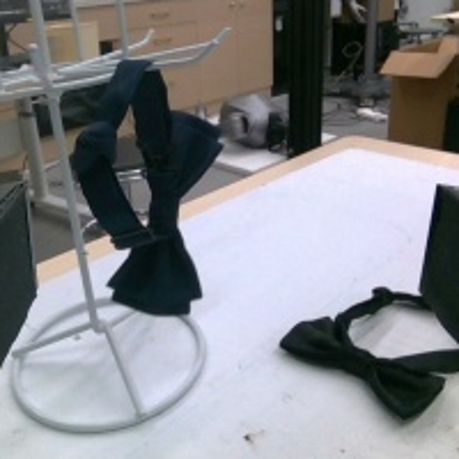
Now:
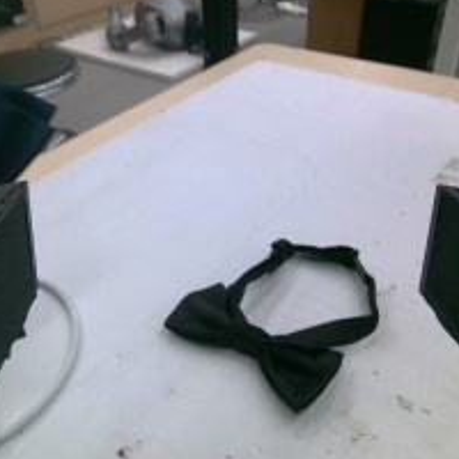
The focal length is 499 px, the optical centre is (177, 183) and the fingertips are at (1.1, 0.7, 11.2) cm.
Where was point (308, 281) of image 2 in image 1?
[408, 323]
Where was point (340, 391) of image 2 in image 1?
[444, 411]
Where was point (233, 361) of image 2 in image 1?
[343, 378]
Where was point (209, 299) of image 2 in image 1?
[319, 327]
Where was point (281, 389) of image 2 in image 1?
[388, 400]
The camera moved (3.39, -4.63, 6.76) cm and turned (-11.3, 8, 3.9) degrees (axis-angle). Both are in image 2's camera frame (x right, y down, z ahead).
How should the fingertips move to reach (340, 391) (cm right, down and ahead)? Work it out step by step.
In image 1: (444, 411)
Lens distortion: small
Corrected for the turn = (444, 411) rotated by (11.3, -8, -3.9) degrees = (357, 277)
Disparity in y = 277 − 391 = -114 px
Pixels from centre = 277 − 183 = 94 px
Depth = (focal length × move down − pixels from centre × move ahead) / disparity = (499 × (-4.63) − 94 × 6.76) / (-114) = (-2310.37 − 635.44) / (-114) = -2945.81 / (-114) = 25.8 cm
Right of the camera = (x − centre x) × depth / focal length = (340 − 177) × 25.8 / 499 = 8.4 cm
Down from the camera = (y − centre y) × depth / focal length = (391 − 183) × 25.8 / 499 = 10.8 cm
Offset = (right, down, depth) − fingertips = (8.4, 10.8, 25.8) − (1.1, 0.7, 11.2) = (7.3, 10.1, 14.6) cm
Between the fingers? no
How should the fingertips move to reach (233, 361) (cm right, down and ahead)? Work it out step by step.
In image 1: (343, 378)
Lens distortion: small
Corrected for the turn = (343, 378) rotated by (11.3, -8, -3.9) degrees = (271, 258)
Disparity in y = 258 − 361 = -103 px
Pixels from centre = 258 − 183 = 75 px
Depth = (focal length × move down − pixels from centre × move ahead) / disparity = (499 × (-4.63) − 75 × 6.76) / (-103) = (-2310.37 − 507) / (-103) = -2817.37 / (-103) = 27.4 cm
Right of the camera = (x − centre x) × depth / focal length = (233 − 177) × 27.4 / 499 = 3.1 cm
Down from the camera = (y − centre y) × depth / focal length = (361 − 183) × 27.4 / 499 = 9.8 cm
Offset = (right, down, depth) − fingertips = (3.1, 9.8, 27.4) − (1.1, 0.7, 11.2) = (2.0, 9.1, 16.2) cm
Between the fingers? no
